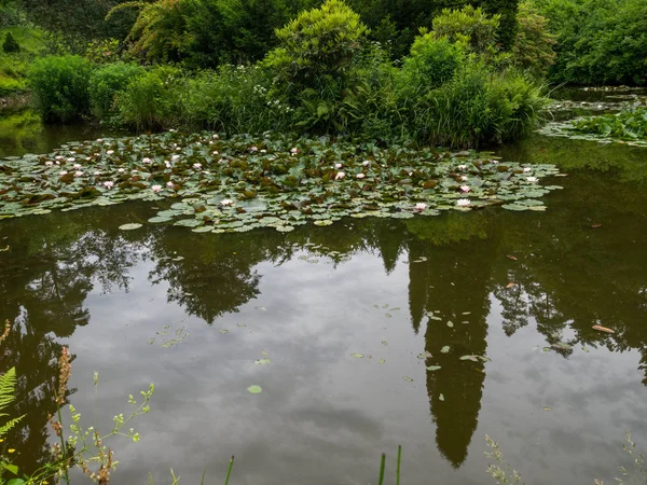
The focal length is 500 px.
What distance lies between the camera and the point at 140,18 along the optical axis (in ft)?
42.5

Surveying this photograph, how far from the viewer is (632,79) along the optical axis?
15453 millimetres

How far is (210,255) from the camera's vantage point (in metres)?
3.35

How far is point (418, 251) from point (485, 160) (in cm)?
271

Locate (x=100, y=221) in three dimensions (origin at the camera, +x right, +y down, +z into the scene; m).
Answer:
(-1.84, -0.17, 4.17)

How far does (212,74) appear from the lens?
9.88m

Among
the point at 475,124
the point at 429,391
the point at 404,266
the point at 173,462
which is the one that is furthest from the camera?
the point at 475,124

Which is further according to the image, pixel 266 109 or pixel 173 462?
pixel 266 109

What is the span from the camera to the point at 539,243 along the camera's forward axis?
11.1 feet

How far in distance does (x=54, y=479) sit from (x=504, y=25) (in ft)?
33.2

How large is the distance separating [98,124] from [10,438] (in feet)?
34.2

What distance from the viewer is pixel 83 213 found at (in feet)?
14.3

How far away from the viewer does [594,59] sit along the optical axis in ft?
50.9

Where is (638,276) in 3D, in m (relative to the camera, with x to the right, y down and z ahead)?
(1.78, 0.19, 2.85)

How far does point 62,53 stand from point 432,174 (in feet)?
60.6

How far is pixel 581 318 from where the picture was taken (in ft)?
8.08

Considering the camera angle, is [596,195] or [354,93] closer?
[596,195]

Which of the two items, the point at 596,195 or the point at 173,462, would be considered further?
the point at 596,195

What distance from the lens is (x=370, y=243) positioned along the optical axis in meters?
3.57

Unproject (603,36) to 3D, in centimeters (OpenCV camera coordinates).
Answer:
(868, -640, 1561)

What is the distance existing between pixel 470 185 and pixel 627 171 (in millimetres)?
1940

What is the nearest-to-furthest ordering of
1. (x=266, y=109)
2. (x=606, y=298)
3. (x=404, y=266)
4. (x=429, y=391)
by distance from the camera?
(x=429, y=391), (x=606, y=298), (x=404, y=266), (x=266, y=109)

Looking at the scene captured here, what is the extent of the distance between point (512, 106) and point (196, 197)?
4.47m
